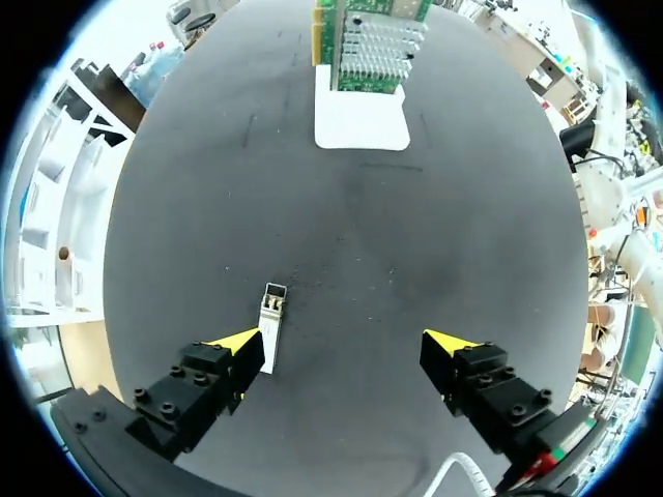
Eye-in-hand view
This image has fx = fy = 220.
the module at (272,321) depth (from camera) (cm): 13.7
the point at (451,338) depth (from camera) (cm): 8.9
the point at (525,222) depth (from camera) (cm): 17.2
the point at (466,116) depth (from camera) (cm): 18.3
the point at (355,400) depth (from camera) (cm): 13.8
